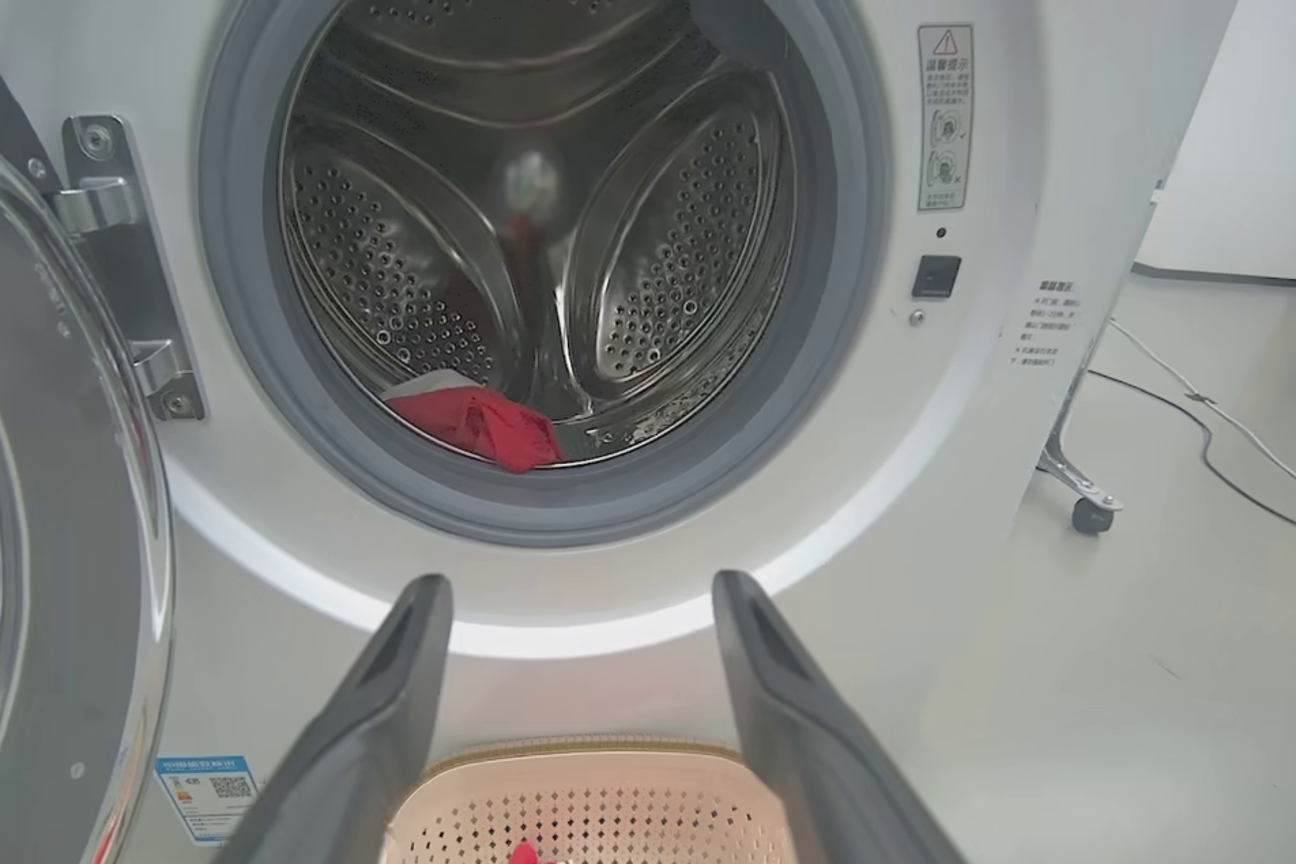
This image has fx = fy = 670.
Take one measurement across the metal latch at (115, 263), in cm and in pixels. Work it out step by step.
Real size ≈ 12.9 cm
Edge pixels: (74, 118), (158, 415)
Size in pixels = √((158 - 74)² + (415 - 118)²) = 309 px
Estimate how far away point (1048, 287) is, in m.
0.31
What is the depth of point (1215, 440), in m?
1.23
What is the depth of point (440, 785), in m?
0.42
